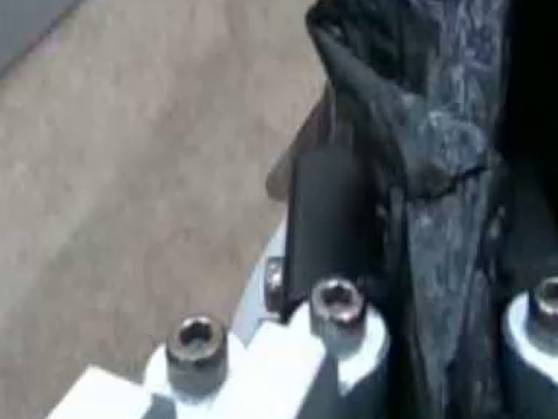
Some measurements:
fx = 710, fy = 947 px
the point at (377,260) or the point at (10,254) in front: The point at (377,260)
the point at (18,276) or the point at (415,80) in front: The point at (415,80)
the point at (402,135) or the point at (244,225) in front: The point at (402,135)
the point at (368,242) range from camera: 105 mm
